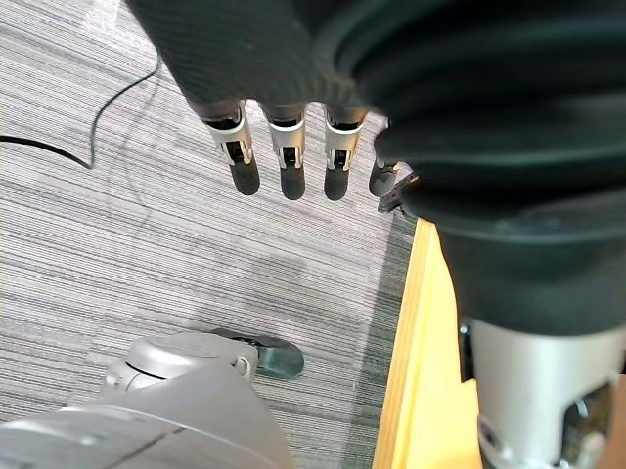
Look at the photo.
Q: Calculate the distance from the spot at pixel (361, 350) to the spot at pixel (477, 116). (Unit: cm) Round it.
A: I'd say 62 cm.
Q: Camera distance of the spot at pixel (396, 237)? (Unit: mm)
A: The camera is 698 mm from the spot at pixel (396, 237).
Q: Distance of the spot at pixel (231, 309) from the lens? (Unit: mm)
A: Roughly 552 mm from the viewpoint.
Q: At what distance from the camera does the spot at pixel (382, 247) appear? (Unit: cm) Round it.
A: Maybe 68 cm.
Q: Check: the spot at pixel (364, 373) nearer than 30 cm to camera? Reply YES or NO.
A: NO.
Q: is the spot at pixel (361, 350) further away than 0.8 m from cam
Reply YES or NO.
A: NO.
